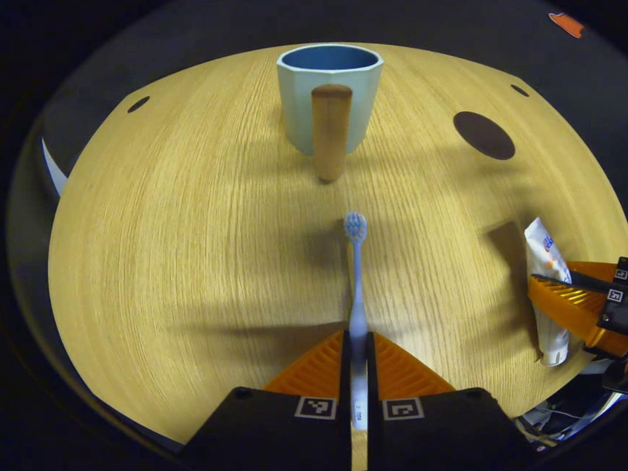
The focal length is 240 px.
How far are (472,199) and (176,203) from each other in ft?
1.020

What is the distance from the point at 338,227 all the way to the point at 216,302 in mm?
129

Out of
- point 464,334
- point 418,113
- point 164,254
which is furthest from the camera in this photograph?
point 418,113

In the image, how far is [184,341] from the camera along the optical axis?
6.69 inches

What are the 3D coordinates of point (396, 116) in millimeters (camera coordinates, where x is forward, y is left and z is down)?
(241, -95, -169)

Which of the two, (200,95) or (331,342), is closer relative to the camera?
(331,342)

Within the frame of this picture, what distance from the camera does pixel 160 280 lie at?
0.189m

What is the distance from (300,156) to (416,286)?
0.583ft

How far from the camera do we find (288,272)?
0.184 m

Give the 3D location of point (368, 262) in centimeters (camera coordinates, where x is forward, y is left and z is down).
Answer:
(18.2, -4.3, 2.5)

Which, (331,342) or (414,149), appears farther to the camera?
(414,149)

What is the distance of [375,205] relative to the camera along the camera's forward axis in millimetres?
199

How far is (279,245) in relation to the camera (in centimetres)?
19.2

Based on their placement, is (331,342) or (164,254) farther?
(164,254)

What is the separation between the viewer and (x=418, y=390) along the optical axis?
0.068 metres

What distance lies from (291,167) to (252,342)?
18.3 cm

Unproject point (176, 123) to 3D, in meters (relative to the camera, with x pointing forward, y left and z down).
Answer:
(0.272, 0.221, -0.188)

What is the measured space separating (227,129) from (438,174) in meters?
0.255

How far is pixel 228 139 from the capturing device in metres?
0.243

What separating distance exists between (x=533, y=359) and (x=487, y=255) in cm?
15.6

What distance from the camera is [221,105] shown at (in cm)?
27.5

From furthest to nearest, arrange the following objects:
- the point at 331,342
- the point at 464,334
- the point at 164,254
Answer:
the point at 164,254 → the point at 464,334 → the point at 331,342

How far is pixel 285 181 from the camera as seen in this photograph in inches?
8.43
